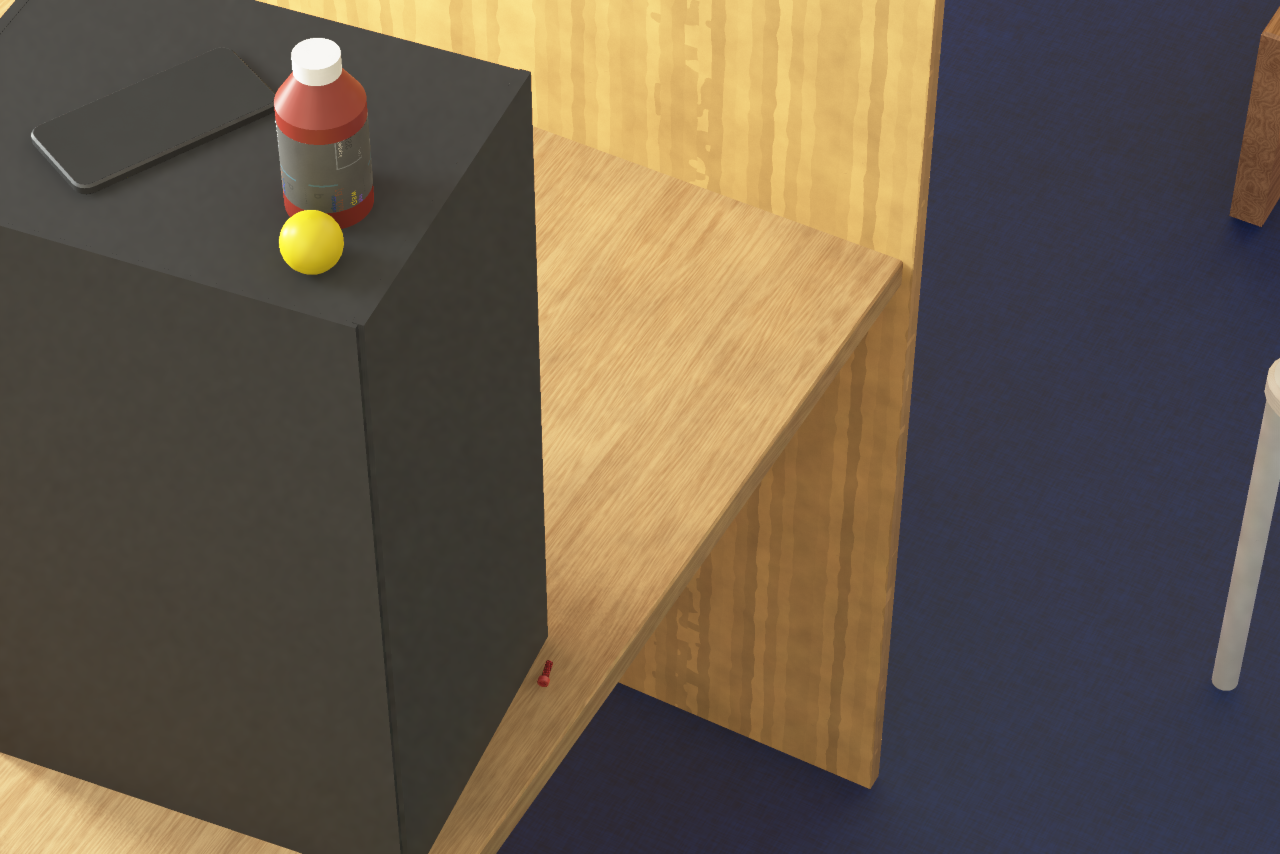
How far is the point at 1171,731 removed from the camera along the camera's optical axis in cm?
348.6

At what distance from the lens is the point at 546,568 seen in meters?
2.647

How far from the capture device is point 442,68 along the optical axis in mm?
2186

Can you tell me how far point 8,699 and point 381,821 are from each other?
30.6cm

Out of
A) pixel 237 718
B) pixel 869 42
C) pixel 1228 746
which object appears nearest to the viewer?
pixel 237 718

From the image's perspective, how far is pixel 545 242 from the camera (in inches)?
114.68

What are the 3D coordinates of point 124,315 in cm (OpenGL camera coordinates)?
(-32.7, 7.1, -209.3)

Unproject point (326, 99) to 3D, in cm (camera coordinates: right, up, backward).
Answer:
(-19.1, 19.9, -201.2)

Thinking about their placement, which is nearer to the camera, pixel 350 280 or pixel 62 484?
pixel 350 280

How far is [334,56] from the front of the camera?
2.007m

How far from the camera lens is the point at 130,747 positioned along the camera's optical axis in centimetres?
244.2

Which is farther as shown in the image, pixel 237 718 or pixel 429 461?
pixel 237 718

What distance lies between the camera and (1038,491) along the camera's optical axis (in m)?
3.724

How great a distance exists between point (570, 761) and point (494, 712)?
3.125 ft

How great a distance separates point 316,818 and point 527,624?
0.236 meters

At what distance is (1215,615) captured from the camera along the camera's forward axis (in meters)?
3.597

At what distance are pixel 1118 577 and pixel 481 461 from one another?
1.475 m
